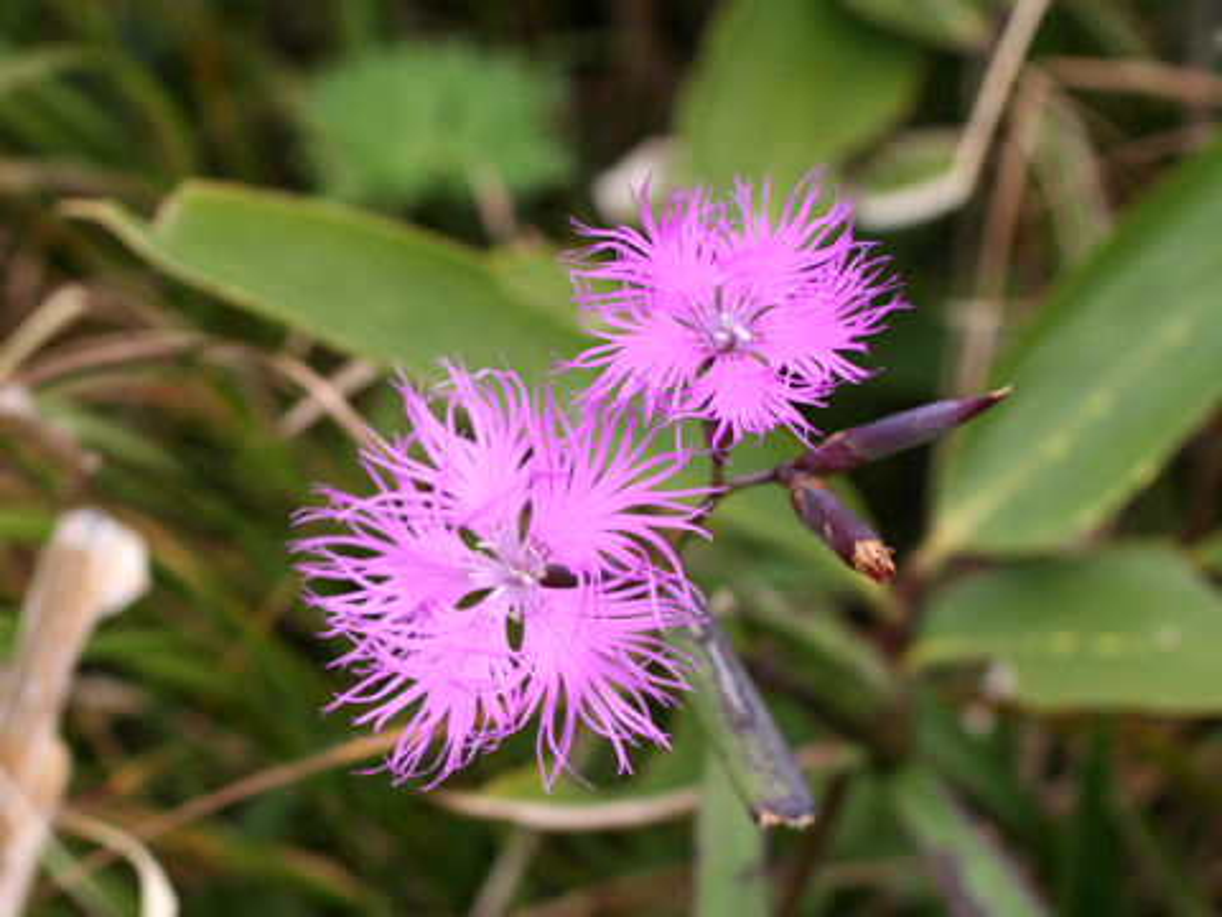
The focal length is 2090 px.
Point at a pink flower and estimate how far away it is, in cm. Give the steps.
Pixel: (502, 576)
Endpoints: (502, 373), (548, 785)
Size in the image = sqrt((548 - 502)^2 + (785 - 373)^2) = 415 px
Real size ≈ 4.4 cm
Depth = focal length * real size / size in the image = 2090 * 4.4 / 415 = 22.2 cm
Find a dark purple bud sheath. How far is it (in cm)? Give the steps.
Pixel: (894, 434)
Endpoints: (798, 467), (1009, 393)
Size in the image = sqrt((1009 - 798)^2 + (467 - 393)^2) = 224 px
Real size ≈ 2.4 cm
Depth = focal length * real size / size in the image = 2090 * 2.4 / 224 = 22.4 cm
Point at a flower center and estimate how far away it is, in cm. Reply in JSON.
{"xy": [726, 327], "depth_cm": 22.4}
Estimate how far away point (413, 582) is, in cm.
22.6
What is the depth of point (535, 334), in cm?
33.8
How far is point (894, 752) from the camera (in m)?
0.337
